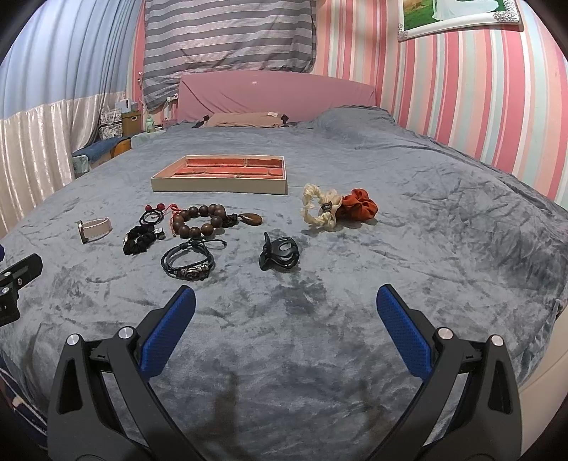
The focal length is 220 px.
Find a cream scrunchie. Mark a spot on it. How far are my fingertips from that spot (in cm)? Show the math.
Where the fingertips would meet: pixel (285, 286), depth ≈ 12.9 cm
Cream scrunchie: pixel (324, 220), depth ≈ 36.2 cm
Forward = object depth - fingertip depth = 36.2 - 12.9 = 23.3 cm
Right of the fingertips ≈ 6.6 cm
Down from the fingertips ≈ -4.6 cm
Distance = √(forward² + right² + down²) = √(23.3² + 6.6² + (-4.6)²) = 24.6 cm
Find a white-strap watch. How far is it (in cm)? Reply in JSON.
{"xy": [97, 228], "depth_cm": 28.8}
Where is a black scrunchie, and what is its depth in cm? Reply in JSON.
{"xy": [141, 237], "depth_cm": 28.5}
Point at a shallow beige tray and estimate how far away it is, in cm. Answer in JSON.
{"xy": [164, 181], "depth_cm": 46.1}
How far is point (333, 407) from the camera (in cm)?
13.4
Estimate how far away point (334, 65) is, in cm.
178.0
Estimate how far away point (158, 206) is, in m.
0.387
